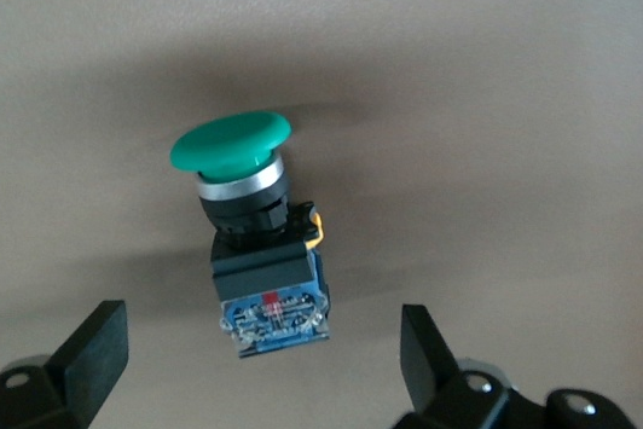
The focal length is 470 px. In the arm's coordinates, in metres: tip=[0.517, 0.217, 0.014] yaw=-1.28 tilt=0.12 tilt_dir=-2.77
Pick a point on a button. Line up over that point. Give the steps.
Button: pixel (255, 227)
Where the gripper would land: (268, 315)
Error right in the image ≈ -0.002 m
Error up in the image ≈ 0.037 m
Image right, in the arm's axes = (cos(yaw), sin(yaw)) = (cos(-1.28), sin(-1.28)) = (0.287, -0.958)
Image up, in the arm's axes = (-sin(yaw), cos(yaw)) = (0.958, 0.287)
Move = error right × image right + error up × image up = -0.002 × (0.287, -0.958) + 0.037 × (0.958, 0.287) = (0.035, 0.013) m
Goal = tip + move = (0.517, 0.217) + (0.035, 0.013) = (0.552, 0.230) m
Length of the move = √(0.035² + 0.013²) = 0.037 m
Lined up to begin with (within 0.02 m)? 0.037 ≥ 0.02, so no
